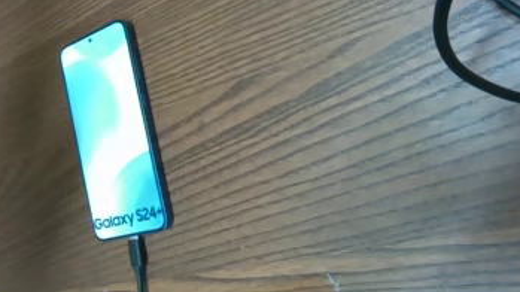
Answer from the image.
the phone observed depth (centimeters) = 36.2
the phone tip-to-tip length (centimeters) = 15.7
